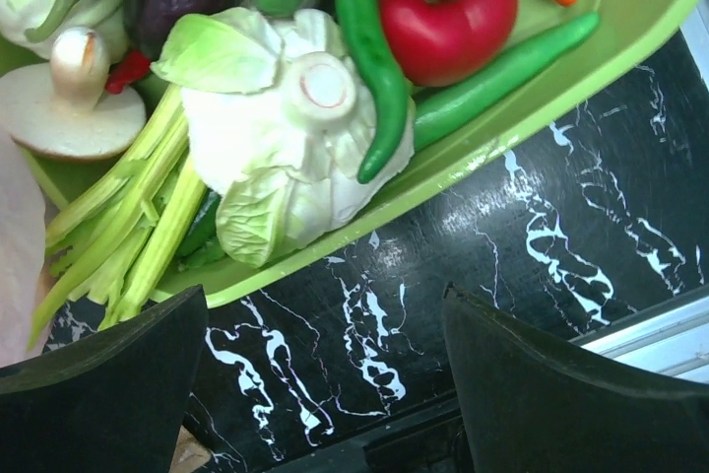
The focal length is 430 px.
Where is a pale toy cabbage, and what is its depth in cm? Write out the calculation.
Pixel: (277, 99)
Opposite edges: (190, 153), (365, 86)
Size in pixels = √((365 − 190)² + (153 − 86)²) = 187 px
Real size ≈ 8.8 cm
Depth = focal length × real size / size in pixels = 430 × 8.8 / 187 = 20.2 cm
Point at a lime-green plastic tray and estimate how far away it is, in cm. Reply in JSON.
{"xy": [639, 22], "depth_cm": 19.4}
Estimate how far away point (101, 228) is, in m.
0.25
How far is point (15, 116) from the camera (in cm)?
23.2
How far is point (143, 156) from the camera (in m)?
0.26
